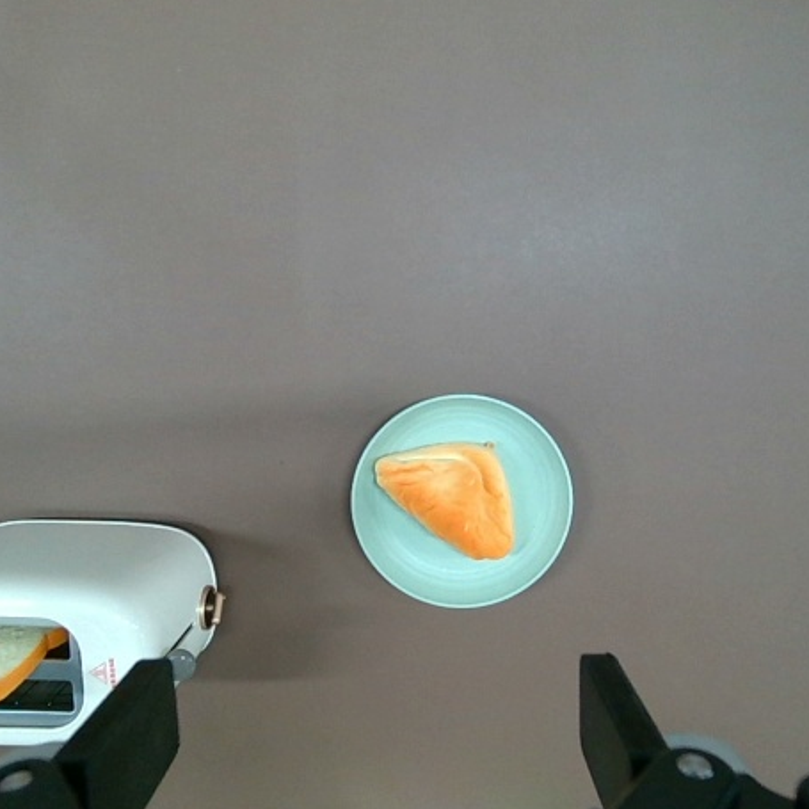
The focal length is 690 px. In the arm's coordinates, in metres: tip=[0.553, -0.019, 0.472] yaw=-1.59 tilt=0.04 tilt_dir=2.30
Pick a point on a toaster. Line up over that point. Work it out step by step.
Toaster: at (128, 587)
Spot straight below the gripper: (434, 393)
Gap right in the image ≈ -0.234 m
Gap up in the image ≈ -0.129 m
Image right, in the arm's axes = (cos(yaw), sin(yaw)) = (cos(-1.59), sin(-1.59)) = (-0.019, -1.000)
Image up, in the arm's axes = (-sin(yaw), cos(yaw)) = (1.000, -0.019)
Move = gap right × image right + gap up × image up = -0.234 × (-0.019, -1.000) + (-0.129) × (1.000, -0.019) = (-0.125, 0.236) m
Target = tip + move = (0.553, -0.019) + (-0.125, 0.236) = (0.428, 0.217) m
Length of the move = √((-0.125)² + 0.236²) = 0.267 m
Lined up to begin with (within 0.02 m)? 0.267 ≥ 0.02, so no
